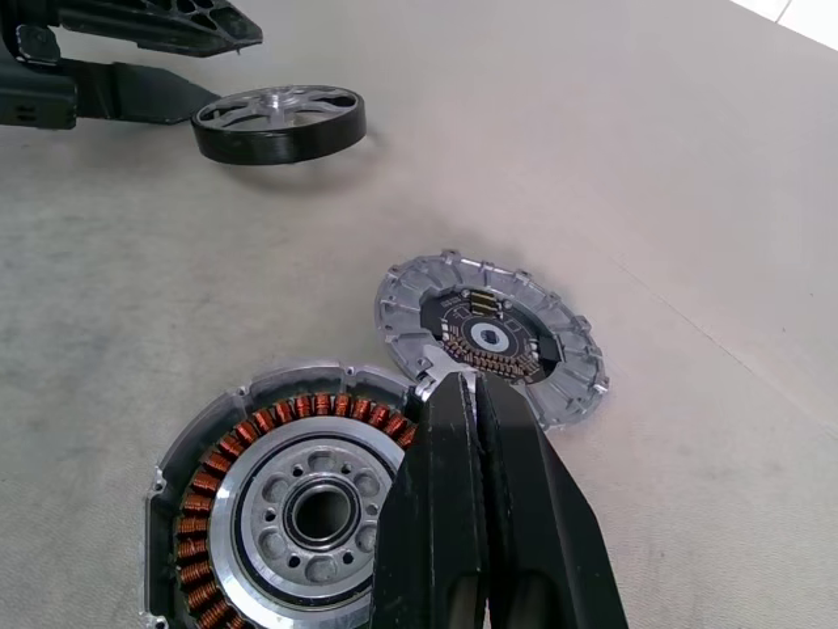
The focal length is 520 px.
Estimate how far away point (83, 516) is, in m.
0.145
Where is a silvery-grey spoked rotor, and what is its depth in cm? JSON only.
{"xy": [452, 313], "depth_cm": 19.5}
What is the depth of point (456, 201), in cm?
25.8
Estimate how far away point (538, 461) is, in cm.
7.2
